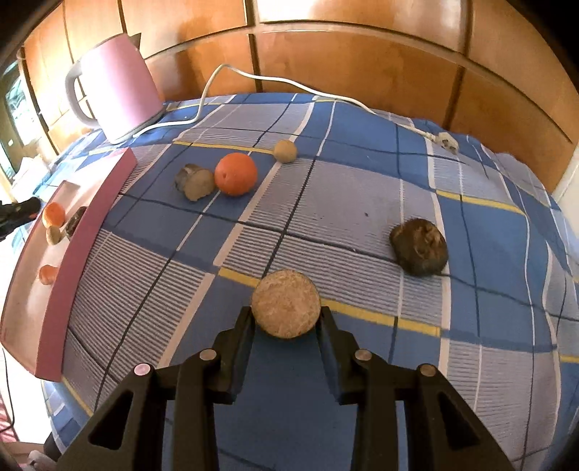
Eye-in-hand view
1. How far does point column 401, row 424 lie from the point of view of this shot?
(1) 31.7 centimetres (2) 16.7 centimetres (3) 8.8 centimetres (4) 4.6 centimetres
3
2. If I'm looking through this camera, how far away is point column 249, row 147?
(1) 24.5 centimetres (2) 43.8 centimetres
1
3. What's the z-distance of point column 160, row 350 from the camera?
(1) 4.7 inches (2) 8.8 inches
1
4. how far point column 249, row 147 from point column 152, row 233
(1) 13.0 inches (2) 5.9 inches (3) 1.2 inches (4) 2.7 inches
2
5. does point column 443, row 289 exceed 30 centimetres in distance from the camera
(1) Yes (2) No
2
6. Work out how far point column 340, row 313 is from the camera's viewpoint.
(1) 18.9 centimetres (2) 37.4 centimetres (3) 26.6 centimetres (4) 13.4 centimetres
4
